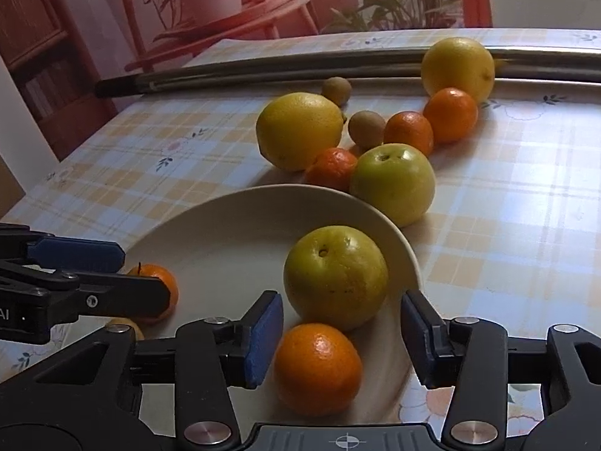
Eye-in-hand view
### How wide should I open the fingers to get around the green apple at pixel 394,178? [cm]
4.6cm.

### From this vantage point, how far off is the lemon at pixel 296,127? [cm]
30.2cm.

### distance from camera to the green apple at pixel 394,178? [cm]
23.8cm.

